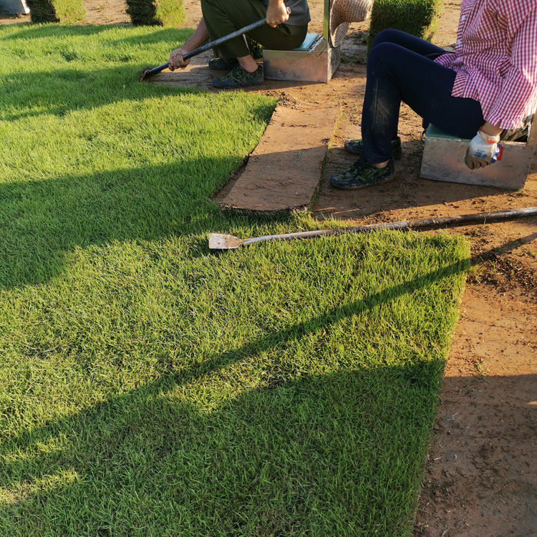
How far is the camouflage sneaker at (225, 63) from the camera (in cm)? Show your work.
Edges: (208, 63), (238, 63)
Real span parallel to the image plane ≈ 36.3 cm
Span in the image = 238 - 208 = 30 px
Focal length ≈ 470 px
Distance from the camera = focal length · real span / span in the image = 470 · 36.3 / 30 = 568.7 cm
